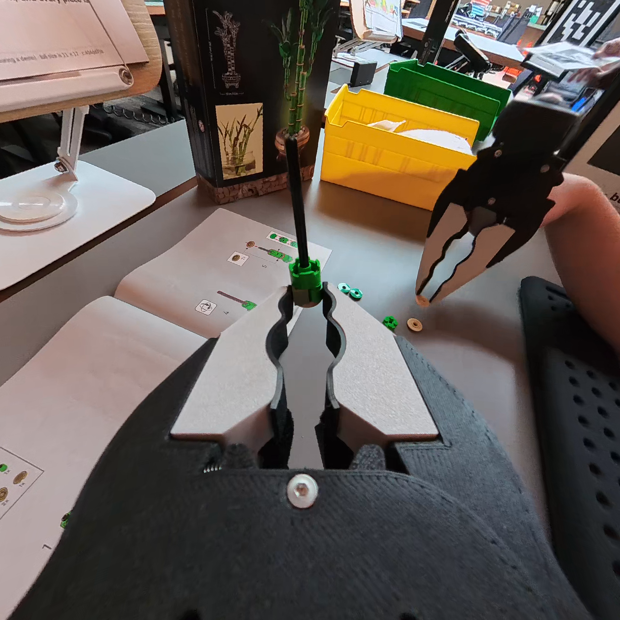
When you look at this photo, can you tell me which of the two, pixel [306, 418] or pixel [366, 202], is positioned farther away from the camera that took it? Pixel [366, 202], I'd say.
Estimate the real-world distance between pixel [347, 58] and pixel [160, 270]. (Unit: cm) About 132.0 cm apart.
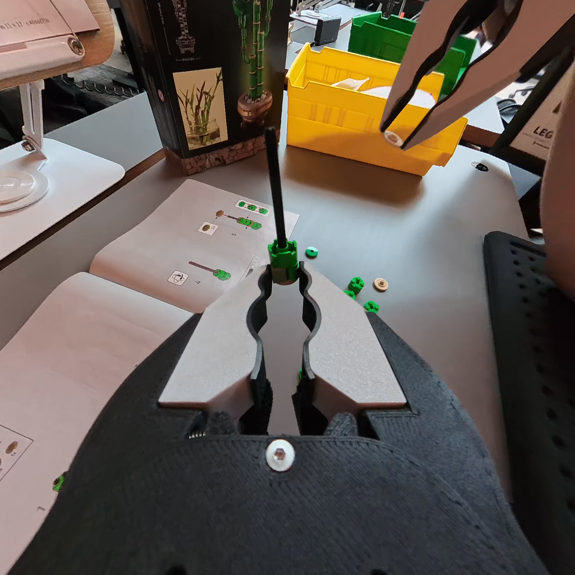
When you look at this photo, can you tell me which of the two, pixel [32, 264] or pixel [137, 214], is positioned farther away from the camera that took it? Pixel [137, 214], I'd say.
Estimate the real-world distance between pixel [303, 31] and pixel [309, 79]. (Unit: cm) About 60.1 cm apart.
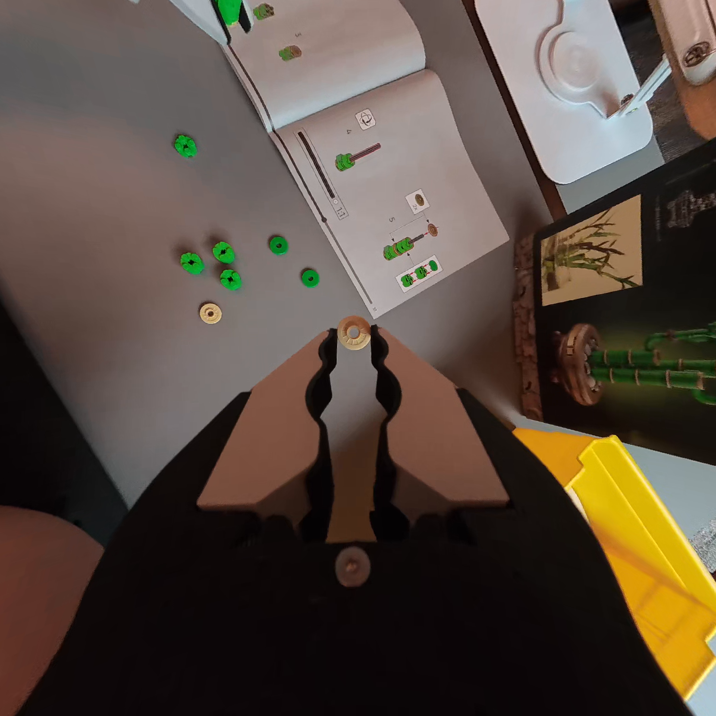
When you look at this photo, can you tell me which of the two, pixel [621, 168] or pixel [665, 715], is positioned farther away from the camera that took it? Pixel [621, 168], I'd say.
Estimate the real-world distance between pixel [665, 715] and pixel [272, 437]. (Unit: cm) About 7.8 cm apart.
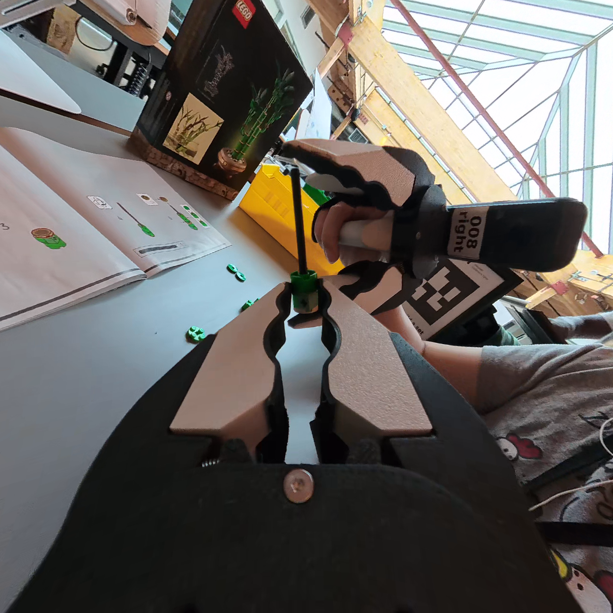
When you look at this photo, can you tell me which of the two, pixel [383, 348] or pixel [198, 129], is positioned farther away from the camera that took it? Pixel [198, 129], I'd say.
Estimate the real-world distance between pixel [285, 190] and pixel [391, 169]. (Unit: cm) About 42.2 cm apart.
